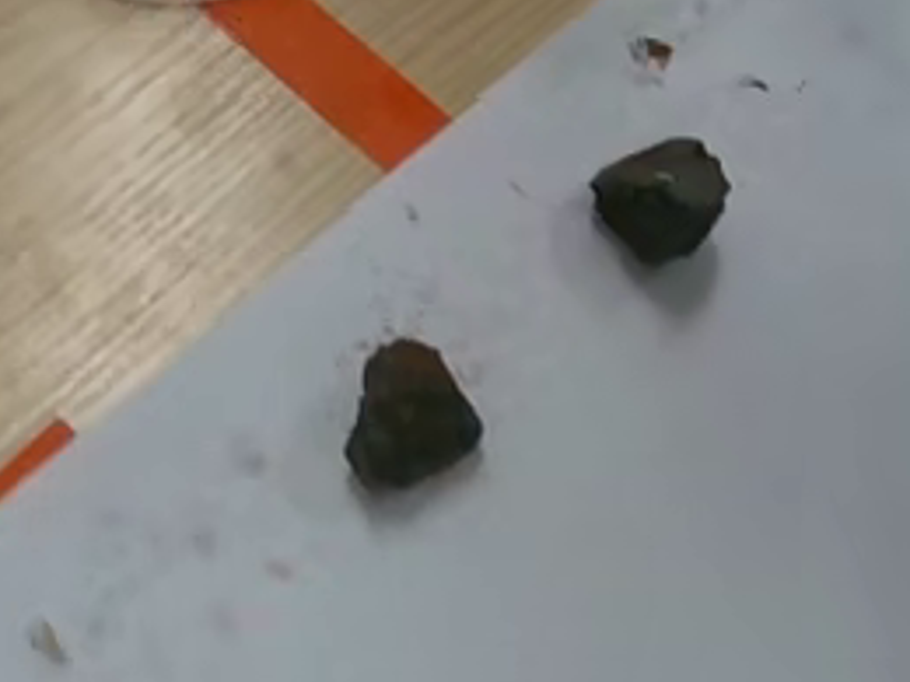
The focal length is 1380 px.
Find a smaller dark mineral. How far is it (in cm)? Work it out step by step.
Position in the image: (659, 201)
Endpoints: (611, 229), (724, 173)
Span in the image = √((724 - 611)² + (229 - 173)²) = 126 px
Physical span ≈ 2.4 cm
Distance = focal length × physical span / span in the image = 1380 × 2.4 / 126 = 26.3 cm
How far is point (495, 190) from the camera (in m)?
0.28
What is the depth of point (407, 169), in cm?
27.7
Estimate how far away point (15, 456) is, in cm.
24.9
